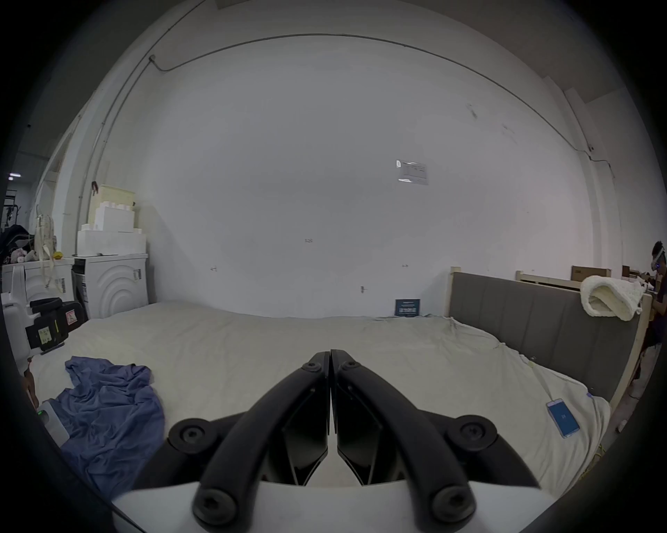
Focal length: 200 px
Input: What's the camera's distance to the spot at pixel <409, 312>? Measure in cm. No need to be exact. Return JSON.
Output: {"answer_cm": 122}
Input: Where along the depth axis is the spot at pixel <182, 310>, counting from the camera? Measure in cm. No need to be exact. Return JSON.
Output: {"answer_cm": 97}
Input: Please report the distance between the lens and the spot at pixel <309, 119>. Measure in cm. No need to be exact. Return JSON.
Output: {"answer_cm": 111}
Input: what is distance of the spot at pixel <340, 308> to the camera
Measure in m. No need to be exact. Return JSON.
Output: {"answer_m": 1.20}
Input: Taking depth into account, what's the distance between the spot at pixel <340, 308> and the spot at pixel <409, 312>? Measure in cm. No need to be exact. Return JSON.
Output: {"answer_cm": 46}
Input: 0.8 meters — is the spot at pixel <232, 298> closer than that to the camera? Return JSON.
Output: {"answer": false}
